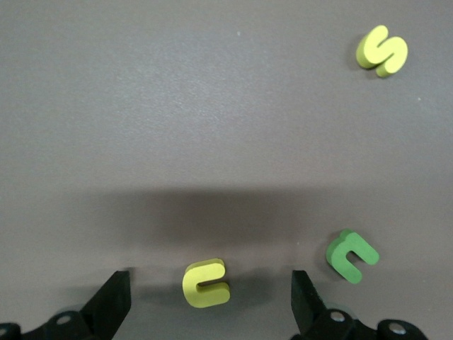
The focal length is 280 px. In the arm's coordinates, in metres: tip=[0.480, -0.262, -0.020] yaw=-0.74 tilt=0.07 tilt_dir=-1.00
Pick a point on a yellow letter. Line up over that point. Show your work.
Yellow letter: at (375, 49)
Spot straight below the gripper: (211, 276)
Gap right in the picture ≈ 0.090 m
Gap up in the picture ≈ 0.127 m
Picture right, in the arm's axes = (cos(yaw), sin(yaw)) = (cos(-0.74), sin(-0.74)) = (0.738, -0.674)
Picture up, in the arm's axes = (-sin(yaw), cos(yaw)) = (0.674, 0.738)
Move = gap right × picture right + gap up × picture up = 0.090 × (0.738, -0.674) + 0.127 × (0.674, 0.738) = (0.152, 0.033) m
Goal = tip + move = (0.480, -0.262) + (0.152, 0.033) = (0.632, -0.229) m
Distance to move = √(0.152² + 0.033²) = 0.156 m
Already lined up (within 0.02 m)? 0.156 ≥ 0.02, so no
